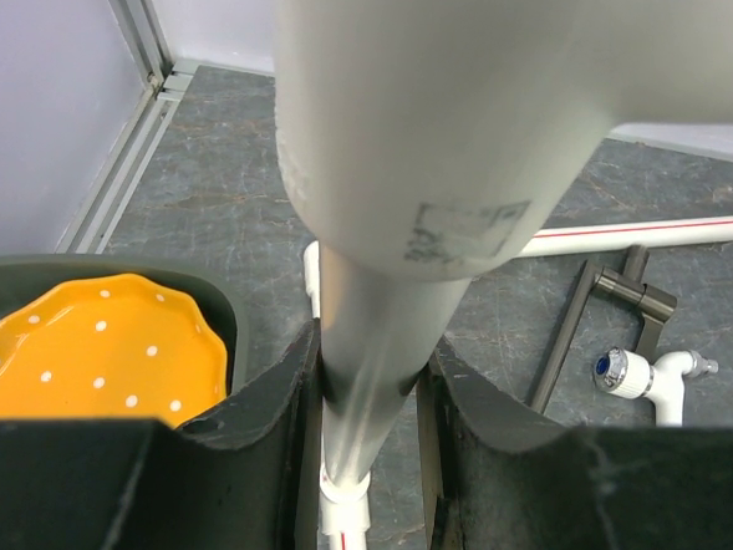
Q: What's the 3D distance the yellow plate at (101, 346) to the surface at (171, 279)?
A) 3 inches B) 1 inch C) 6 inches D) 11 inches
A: A
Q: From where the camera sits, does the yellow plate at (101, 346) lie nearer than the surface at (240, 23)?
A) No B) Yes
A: B
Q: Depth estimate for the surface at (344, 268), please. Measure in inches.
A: 3 inches
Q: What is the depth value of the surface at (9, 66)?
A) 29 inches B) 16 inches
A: B
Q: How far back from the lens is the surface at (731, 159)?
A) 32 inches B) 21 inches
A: B
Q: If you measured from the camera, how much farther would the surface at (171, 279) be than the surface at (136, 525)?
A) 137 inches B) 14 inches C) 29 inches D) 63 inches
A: B
